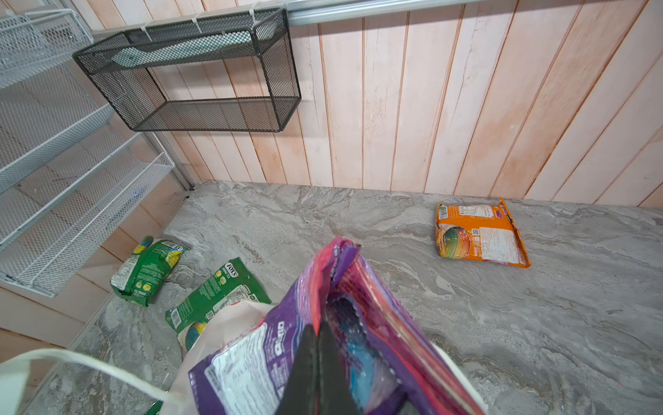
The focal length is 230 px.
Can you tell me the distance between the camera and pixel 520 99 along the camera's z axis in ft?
1.287

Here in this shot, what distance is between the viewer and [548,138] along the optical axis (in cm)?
41.9

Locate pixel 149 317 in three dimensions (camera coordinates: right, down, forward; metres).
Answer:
(-0.342, 0.220, 0.478)

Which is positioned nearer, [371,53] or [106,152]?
[371,53]

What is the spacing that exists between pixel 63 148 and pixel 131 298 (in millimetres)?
306

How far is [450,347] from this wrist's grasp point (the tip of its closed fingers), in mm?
377

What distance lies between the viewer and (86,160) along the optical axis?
19.96 inches

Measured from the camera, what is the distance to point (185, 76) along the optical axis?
1.705 ft

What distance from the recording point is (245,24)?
36.4cm

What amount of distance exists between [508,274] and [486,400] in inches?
7.92

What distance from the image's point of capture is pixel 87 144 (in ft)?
1.662

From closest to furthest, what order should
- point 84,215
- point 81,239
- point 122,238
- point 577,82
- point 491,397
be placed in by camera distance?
point 491,397 → point 577,82 → point 81,239 → point 84,215 → point 122,238

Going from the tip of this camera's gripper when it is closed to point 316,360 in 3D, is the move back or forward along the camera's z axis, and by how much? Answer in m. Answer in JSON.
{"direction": "back", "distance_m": 0.023}

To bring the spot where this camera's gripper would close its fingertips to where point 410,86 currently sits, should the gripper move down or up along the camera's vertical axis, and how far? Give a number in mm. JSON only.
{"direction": "up", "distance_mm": 250}

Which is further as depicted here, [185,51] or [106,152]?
[106,152]

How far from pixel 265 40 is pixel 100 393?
1.982 ft

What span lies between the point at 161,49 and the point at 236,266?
0.389 meters

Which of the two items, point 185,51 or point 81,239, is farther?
point 81,239

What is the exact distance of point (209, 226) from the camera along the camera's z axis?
0.617 m

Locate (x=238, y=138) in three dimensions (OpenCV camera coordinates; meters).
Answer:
(-0.200, -0.159, 0.602)

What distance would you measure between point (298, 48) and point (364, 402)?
0.482 meters

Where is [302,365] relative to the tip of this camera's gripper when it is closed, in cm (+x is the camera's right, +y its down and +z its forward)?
(-0.3, -0.5, -2.4)

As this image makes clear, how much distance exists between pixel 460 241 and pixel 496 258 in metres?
0.062

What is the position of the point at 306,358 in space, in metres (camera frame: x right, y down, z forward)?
(-0.003, 0.045, 0.073)

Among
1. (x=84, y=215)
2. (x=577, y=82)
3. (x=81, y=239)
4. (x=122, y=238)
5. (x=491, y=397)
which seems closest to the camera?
(x=491, y=397)

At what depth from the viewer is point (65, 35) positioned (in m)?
0.418

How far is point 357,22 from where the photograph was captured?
0.378 meters
